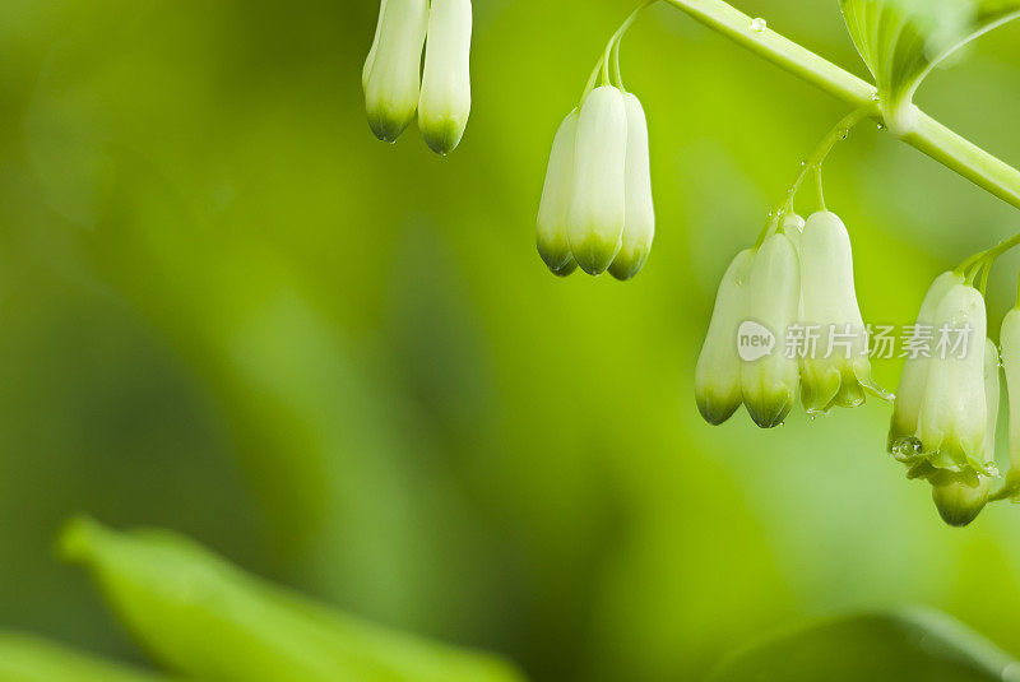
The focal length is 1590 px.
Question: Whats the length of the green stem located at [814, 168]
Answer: 17 millimeters

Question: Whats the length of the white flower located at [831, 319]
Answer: 18 millimeters

